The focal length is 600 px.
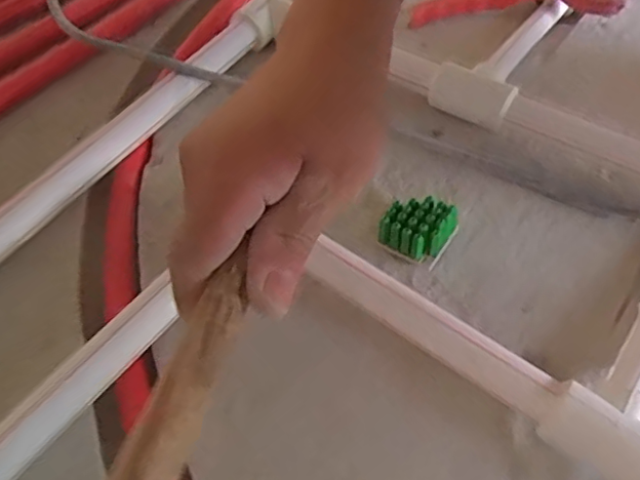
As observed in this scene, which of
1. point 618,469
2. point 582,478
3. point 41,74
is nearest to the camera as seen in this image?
point 618,469

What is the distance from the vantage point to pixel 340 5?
0.279 meters

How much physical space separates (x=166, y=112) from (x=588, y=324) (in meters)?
0.328

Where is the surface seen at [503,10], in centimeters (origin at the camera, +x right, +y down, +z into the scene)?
(16.6, -20.7, 53.7)

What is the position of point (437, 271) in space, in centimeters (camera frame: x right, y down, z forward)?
(7.6, 2.0, 38.3)

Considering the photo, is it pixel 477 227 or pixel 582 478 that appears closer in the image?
pixel 582 478

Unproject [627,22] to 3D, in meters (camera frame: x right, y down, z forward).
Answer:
(0.276, -0.196, 0.533)

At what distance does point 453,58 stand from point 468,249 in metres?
0.216

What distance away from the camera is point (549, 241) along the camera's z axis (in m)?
0.399

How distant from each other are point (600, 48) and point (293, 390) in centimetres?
40.8

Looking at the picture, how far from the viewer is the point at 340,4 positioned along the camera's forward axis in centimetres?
28.0

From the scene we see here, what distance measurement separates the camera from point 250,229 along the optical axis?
9.48 inches

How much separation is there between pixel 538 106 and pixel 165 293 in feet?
1.047

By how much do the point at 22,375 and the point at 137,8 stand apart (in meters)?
0.344

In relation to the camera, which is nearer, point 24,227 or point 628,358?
point 628,358

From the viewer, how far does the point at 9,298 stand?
378 mm

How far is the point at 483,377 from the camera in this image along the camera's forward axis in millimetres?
336

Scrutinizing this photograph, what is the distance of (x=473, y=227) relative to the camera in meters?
0.403

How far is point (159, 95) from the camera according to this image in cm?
44.9

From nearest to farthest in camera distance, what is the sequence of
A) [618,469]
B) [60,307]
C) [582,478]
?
1. [618,469]
2. [582,478]
3. [60,307]

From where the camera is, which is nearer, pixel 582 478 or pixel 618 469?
pixel 618 469

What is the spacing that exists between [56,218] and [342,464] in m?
0.248

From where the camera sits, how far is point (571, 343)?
13.94 inches
